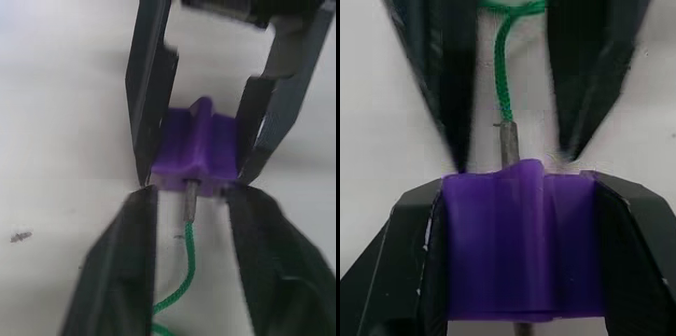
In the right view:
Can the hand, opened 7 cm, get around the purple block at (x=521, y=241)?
Yes

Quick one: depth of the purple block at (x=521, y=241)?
8.1 cm

